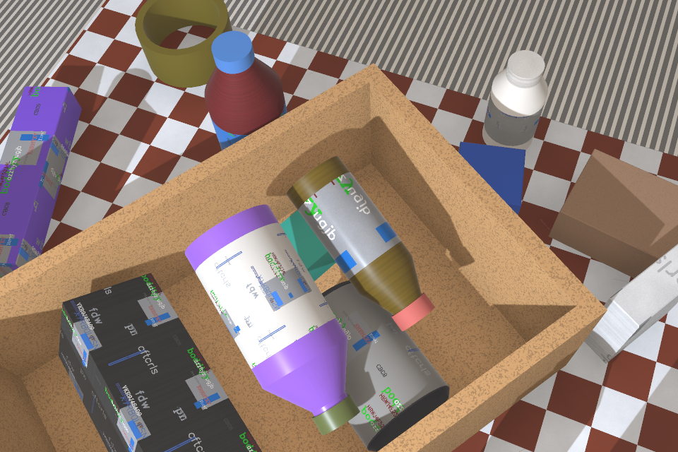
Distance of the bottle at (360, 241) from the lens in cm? 50.9 centimetres
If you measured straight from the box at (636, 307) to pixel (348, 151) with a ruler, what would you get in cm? 26.6 centimetres
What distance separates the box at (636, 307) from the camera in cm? 50.8 centimetres
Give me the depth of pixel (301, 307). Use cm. 46.9 centimetres
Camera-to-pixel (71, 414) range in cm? 57.5 centimetres
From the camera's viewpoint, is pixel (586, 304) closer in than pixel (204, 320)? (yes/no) Yes
